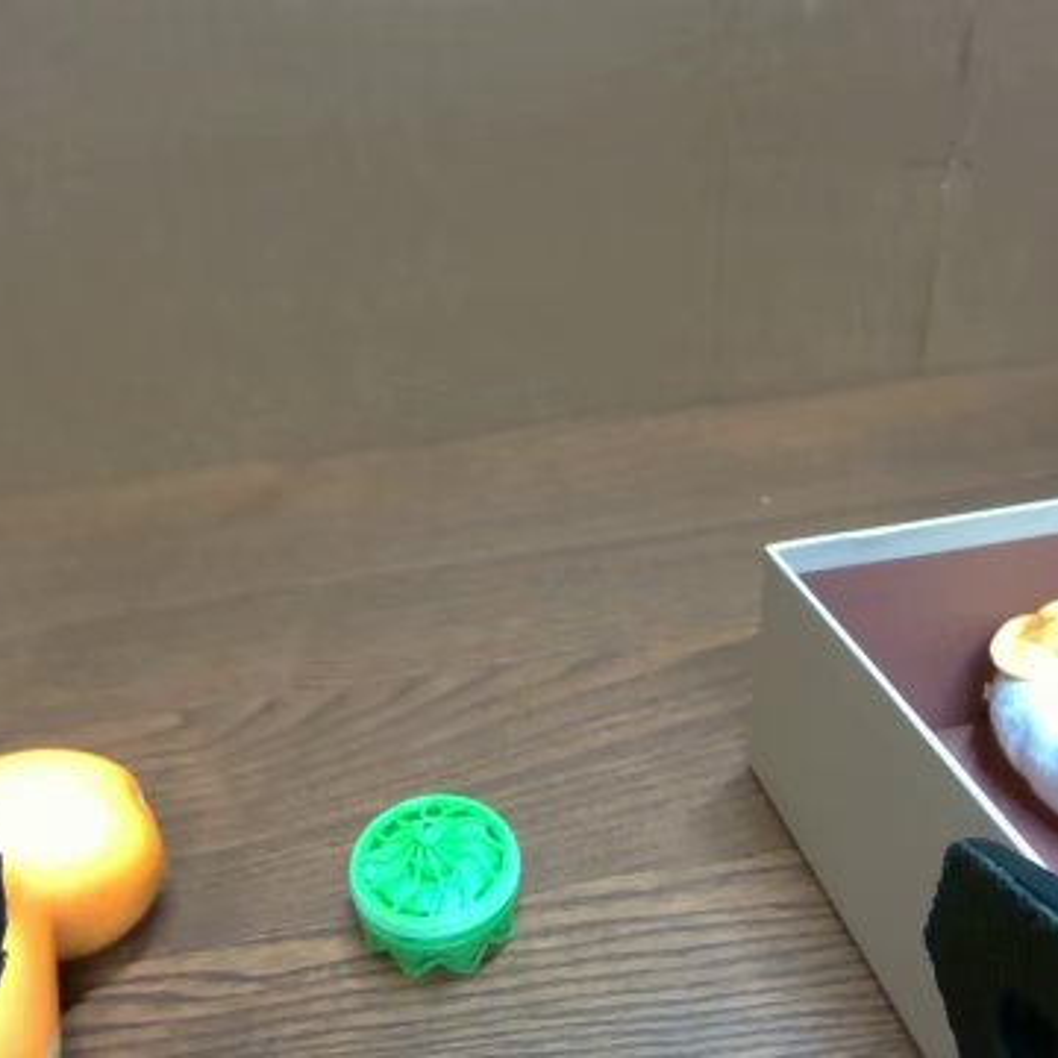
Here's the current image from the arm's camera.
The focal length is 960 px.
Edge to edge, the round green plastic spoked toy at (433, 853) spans 5 cm.
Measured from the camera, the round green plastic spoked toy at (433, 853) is 29 cm away.
